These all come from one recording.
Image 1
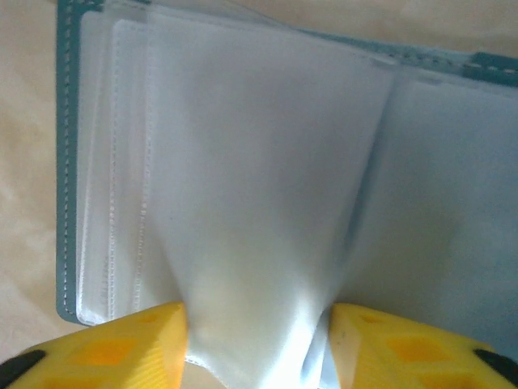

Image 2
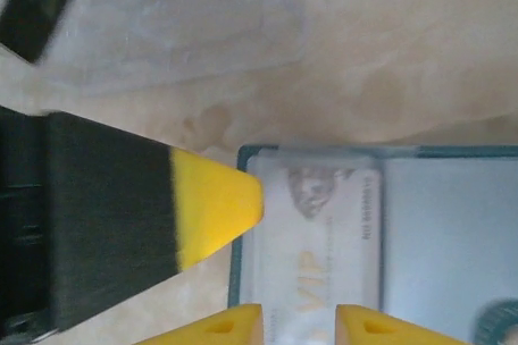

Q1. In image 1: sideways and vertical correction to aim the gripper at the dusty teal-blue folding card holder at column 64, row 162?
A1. The move is 6.4 centimetres to the left and 3.8 centimetres up.

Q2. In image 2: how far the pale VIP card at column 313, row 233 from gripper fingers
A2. About 10.4 centimetres from the pale VIP card at column 313, row 233.

